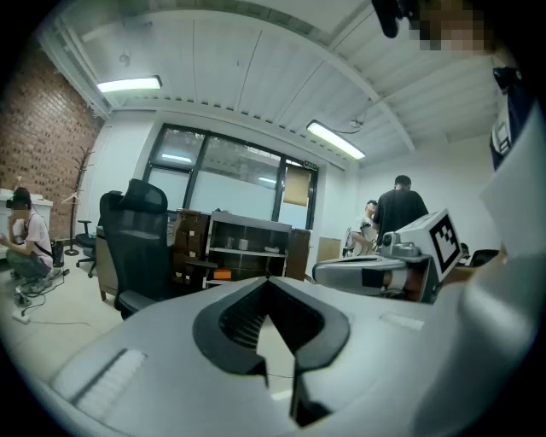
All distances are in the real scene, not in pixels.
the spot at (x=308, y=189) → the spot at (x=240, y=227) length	2.0 metres
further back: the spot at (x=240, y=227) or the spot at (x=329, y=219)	The spot at (x=329, y=219)
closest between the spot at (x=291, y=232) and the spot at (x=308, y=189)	The spot at (x=291, y=232)
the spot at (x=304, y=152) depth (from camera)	2.5 metres
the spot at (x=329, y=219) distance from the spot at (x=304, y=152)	1.5 metres
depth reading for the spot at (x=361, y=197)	2.7 metres
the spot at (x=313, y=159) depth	2.7 metres
